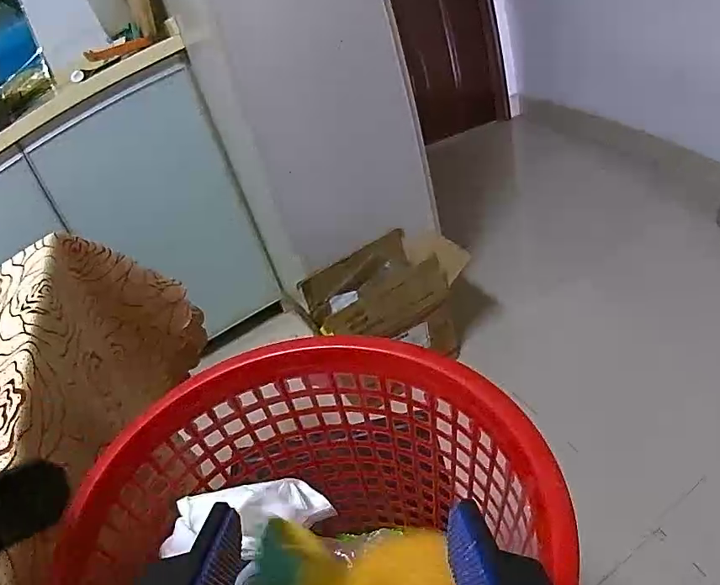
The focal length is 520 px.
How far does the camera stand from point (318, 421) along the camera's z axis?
25.1 cm

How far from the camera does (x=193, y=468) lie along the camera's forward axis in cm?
23.5

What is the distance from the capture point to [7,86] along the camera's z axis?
45.53 inches

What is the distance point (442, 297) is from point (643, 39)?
130.3 centimetres

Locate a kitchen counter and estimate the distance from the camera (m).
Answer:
(8,134), 0.833 m

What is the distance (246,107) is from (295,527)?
755mm

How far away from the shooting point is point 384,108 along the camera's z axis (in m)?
0.941

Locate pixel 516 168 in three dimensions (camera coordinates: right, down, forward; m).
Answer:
(0.554, -0.458, 1.766)

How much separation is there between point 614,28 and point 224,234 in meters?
1.514

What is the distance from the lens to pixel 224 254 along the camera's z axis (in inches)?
47.61

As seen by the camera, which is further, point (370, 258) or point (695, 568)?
point (370, 258)

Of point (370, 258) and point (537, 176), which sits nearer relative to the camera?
point (370, 258)

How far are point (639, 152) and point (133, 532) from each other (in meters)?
2.010

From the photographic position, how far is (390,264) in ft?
3.482

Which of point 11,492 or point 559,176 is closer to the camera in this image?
point 11,492

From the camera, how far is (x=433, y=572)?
6.74 inches

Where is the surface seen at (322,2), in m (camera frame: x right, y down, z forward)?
(-0.058, -0.503, 0.787)

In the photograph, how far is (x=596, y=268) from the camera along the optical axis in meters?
1.248
